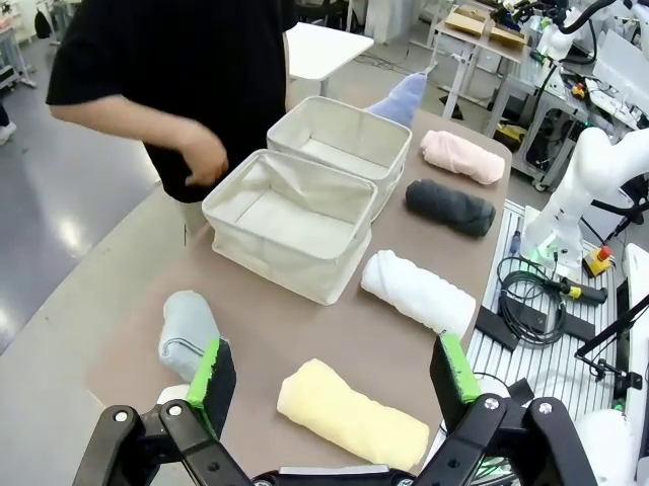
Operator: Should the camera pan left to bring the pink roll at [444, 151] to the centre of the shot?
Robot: no
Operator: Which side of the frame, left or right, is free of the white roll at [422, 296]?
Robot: left
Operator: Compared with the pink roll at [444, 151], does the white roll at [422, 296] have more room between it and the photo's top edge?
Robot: yes
